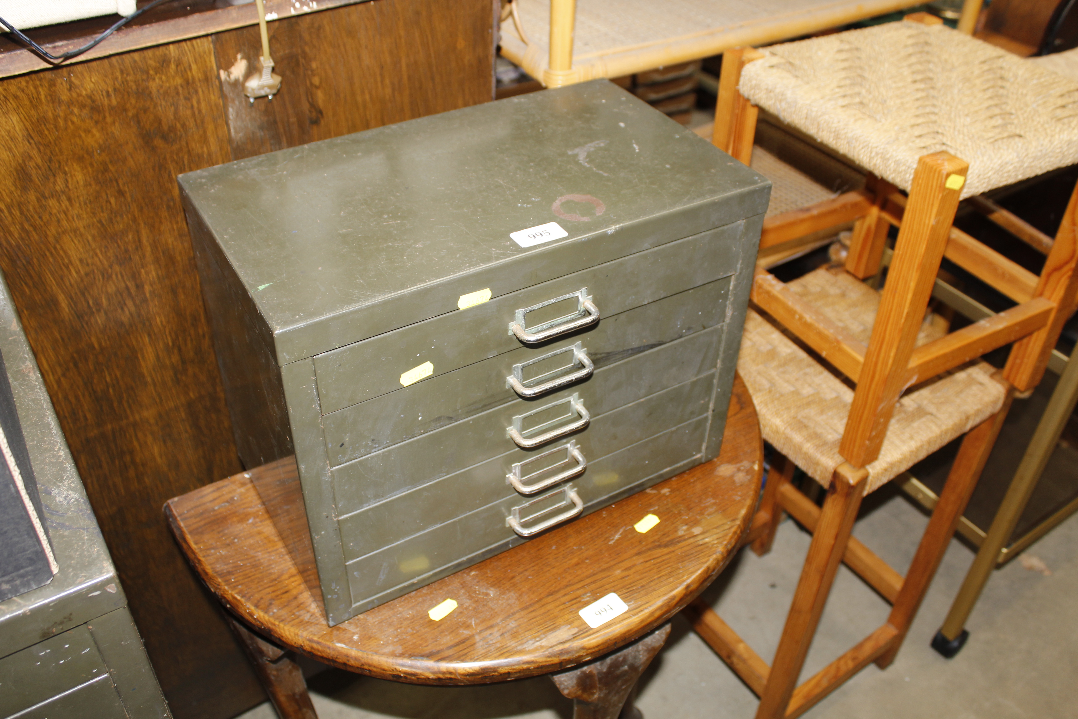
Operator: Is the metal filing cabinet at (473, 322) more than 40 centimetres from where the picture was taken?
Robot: Yes
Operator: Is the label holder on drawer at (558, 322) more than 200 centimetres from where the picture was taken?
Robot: No
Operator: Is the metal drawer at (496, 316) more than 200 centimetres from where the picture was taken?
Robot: No
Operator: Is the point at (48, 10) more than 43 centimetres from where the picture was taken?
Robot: Yes
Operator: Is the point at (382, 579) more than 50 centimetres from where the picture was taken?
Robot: Yes
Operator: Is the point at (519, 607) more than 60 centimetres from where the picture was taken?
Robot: Yes
